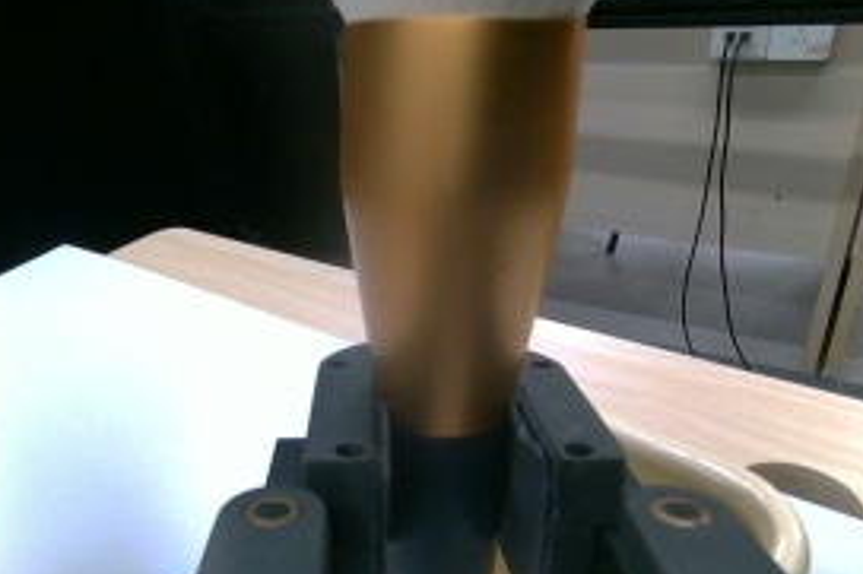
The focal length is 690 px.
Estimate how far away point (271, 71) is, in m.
1.26
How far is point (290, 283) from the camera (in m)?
0.50
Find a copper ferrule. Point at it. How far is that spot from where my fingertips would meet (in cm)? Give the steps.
Where the fingertips would meet: pixel (427, 412), depth: about 11.2 cm
Copper ferrule: pixel (461, 84), depth: about 6.8 cm
Forward = object depth - fingertip depth = 6.8 - 11.2 = -4.4 cm
Right of the fingertips: about 0.0 cm
Down from the fingertips: about -3.6 cm
Distance = sqrt(forward^2 + right^2 + down^2) = sqrt((-4.4)^2 + 0.0^2 + (-3.6)^2) = 5.7 cm
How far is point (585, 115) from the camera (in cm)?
130.3
